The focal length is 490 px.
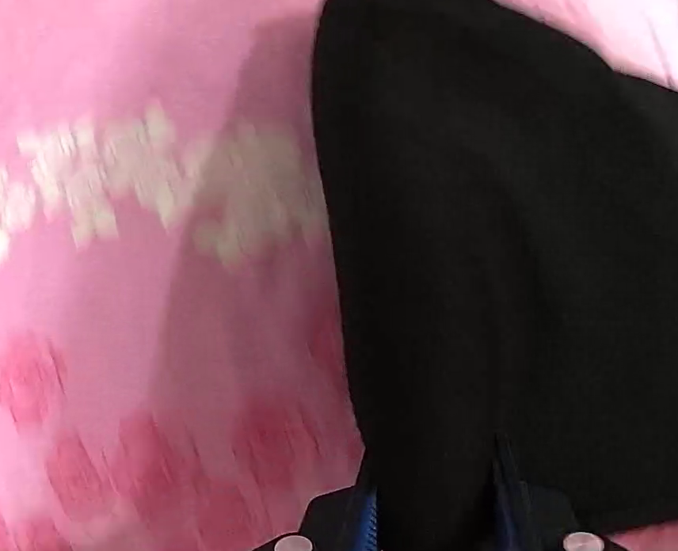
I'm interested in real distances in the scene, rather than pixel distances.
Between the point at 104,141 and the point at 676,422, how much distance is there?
27.7 centimetres

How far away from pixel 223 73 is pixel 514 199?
0.158m

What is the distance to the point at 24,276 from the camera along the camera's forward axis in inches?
7.55

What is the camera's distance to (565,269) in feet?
0.522

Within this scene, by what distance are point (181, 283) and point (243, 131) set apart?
2.97 inches

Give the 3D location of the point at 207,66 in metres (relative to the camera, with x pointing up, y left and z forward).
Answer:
(0.108, 0.071, 0.232)

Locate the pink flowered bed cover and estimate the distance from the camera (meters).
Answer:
[41,292], 0.190 meters

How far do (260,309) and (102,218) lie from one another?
8.6 cm

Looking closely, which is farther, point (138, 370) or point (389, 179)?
point (138, 370)

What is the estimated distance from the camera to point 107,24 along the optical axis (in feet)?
0.783

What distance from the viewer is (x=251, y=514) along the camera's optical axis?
0.557ft

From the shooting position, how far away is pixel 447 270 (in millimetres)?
145

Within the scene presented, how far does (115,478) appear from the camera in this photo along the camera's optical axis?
0.170m

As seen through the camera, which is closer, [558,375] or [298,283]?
[558,375]

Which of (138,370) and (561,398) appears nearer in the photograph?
(561,398)

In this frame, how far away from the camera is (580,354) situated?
0.497 feet

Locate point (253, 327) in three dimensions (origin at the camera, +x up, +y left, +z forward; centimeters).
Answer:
(-2.0, 3.4, 19.3)

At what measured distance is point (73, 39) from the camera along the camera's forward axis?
0.770 ft
